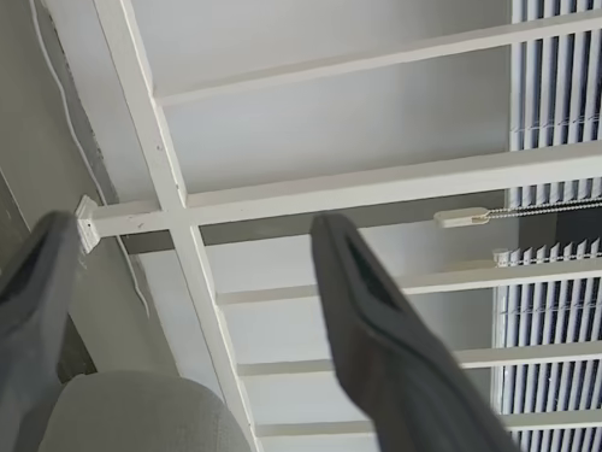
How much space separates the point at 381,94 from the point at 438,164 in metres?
0.241

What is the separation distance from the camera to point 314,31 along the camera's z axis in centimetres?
99.9

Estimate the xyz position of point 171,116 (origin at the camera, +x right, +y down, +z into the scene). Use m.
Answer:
(-0.237, -0.205, 1.063)

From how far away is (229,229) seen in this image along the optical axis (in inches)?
45.09

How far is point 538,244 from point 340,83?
42.1 cm

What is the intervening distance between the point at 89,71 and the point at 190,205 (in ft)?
1.069

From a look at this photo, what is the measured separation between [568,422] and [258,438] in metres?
0.583

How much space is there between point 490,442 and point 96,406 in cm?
71.2

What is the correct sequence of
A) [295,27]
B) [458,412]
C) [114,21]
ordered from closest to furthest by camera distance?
[458,412]
[114,21]
[295,27]

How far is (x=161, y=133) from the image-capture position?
0.808 m

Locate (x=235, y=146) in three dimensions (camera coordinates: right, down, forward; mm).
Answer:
(-124, -153, 1122)

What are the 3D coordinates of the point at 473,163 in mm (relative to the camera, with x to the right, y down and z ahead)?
(236, -89, 886)

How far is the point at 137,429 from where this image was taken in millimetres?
669

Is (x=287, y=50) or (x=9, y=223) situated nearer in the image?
(x=9, y=223)

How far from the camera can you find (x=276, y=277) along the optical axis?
1.241 metres

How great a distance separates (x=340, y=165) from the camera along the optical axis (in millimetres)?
1158

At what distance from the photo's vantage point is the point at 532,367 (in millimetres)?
1168

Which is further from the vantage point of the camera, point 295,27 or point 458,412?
point 295,27

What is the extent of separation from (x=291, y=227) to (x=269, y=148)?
0.515 feet

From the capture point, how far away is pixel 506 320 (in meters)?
1.122

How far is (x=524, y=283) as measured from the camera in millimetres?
1078

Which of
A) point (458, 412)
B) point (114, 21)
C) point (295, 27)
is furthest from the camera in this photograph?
point (295, 27)
